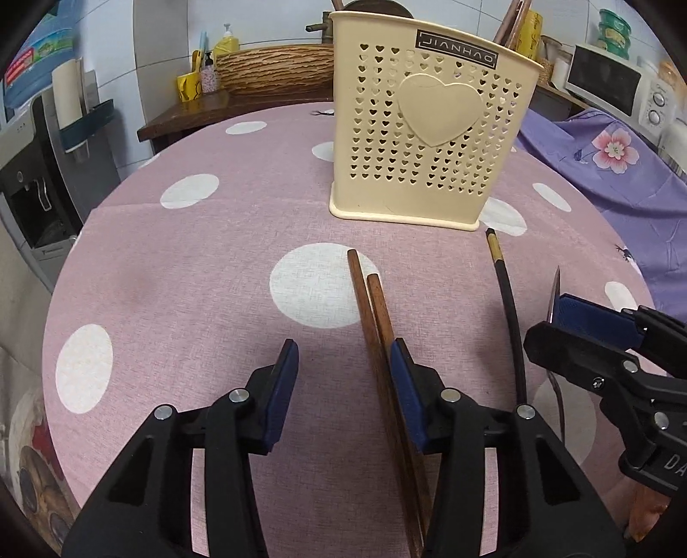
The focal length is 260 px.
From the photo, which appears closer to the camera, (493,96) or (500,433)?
(500,433)

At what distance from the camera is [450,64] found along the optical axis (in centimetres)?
10.8

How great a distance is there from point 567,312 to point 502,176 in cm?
27.6

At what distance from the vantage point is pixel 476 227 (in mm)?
209

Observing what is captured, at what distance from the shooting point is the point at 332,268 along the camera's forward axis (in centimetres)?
17.3

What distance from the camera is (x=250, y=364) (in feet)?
0.416

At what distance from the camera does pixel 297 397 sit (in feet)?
0.387

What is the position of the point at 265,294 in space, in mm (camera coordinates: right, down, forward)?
(-47, 11, 156)

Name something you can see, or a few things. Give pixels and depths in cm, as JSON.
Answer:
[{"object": "cream utensil holder", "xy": [430, 129], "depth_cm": 14.5}, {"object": "pink polka-dot tablecloth", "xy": [193, 266], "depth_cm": 16.7}, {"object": "single black chopstick", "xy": [507, 301], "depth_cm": 15.9}]

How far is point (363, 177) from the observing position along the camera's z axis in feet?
0.599

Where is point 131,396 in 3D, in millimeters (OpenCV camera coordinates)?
(-121, 68, 103)

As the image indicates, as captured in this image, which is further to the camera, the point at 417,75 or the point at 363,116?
the point at 363,116

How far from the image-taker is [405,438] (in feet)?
0.348

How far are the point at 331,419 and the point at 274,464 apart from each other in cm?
3.5

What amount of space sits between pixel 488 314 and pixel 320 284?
4.39 inches

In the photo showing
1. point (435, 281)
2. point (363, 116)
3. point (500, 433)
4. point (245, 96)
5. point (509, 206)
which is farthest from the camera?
point (245, 96)

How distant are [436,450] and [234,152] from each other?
357 millimetres

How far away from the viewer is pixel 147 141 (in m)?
0.543
